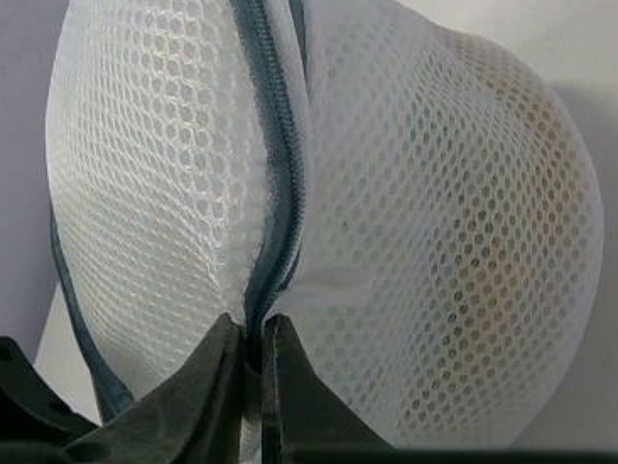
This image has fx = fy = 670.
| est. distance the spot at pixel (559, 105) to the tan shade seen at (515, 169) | 30 mm |
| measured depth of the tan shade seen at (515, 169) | 171 mm |
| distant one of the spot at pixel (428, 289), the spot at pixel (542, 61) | The spot at pixel (542, 61) |
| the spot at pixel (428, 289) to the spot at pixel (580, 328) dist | 58 mm |
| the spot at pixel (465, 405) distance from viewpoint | 175 mm |
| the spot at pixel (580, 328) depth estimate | 189 mm |
